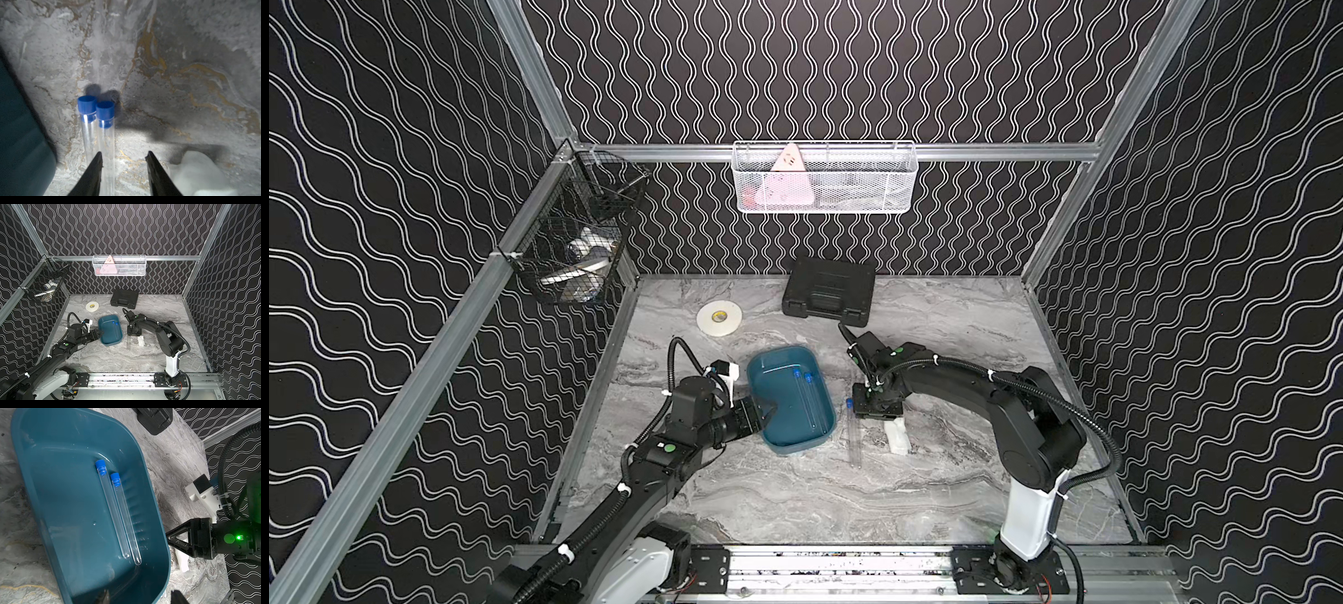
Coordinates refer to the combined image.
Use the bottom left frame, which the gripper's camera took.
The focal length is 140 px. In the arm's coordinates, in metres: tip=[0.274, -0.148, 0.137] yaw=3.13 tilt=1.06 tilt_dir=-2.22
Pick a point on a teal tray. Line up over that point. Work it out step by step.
Teal tray: at (65, 488)
Where the gripper would land: (70, 585)
Error right in the image ≈ -0.023 m
Error up in the image ≈ 0.116 m
Image right, in the arm's axes = (cos(yaw), sin(yaw)) = (cos(3.13), sin(3.13)) = (-1.000, 0.012)
Image up, in the arm's axes = (-sin(yaw), cos(yaw)) = (-0.012, -1.000)
Move = error right × image right + error up × image up = -0.023 × (-1.000, 0.012) + 0.116 × (-0.012, -1.000) = (0.022, -0.116) m
New position = tip + move = (0.274, -0.148) + (0.022, -0.116) = (0.296, -0.264) m
Length of the move = √(0.022² + (-0.116)²) = 0.118 m
Lined up before the move (within 0.02 m)? 0.118 ≥ 0.02, so no
